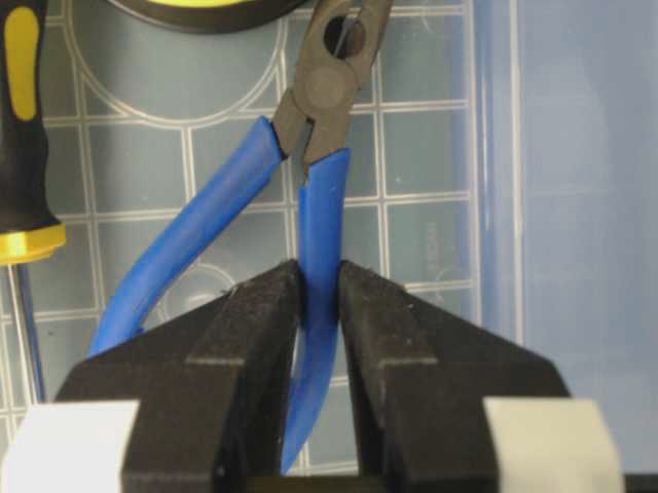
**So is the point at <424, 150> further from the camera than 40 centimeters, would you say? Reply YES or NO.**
NO

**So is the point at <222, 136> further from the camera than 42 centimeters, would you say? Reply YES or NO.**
NO

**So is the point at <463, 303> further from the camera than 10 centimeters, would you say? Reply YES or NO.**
YES

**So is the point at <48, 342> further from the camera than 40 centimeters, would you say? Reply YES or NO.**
NO

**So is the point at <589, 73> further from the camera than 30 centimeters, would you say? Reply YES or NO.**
NO

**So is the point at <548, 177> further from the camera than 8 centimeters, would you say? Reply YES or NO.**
YES

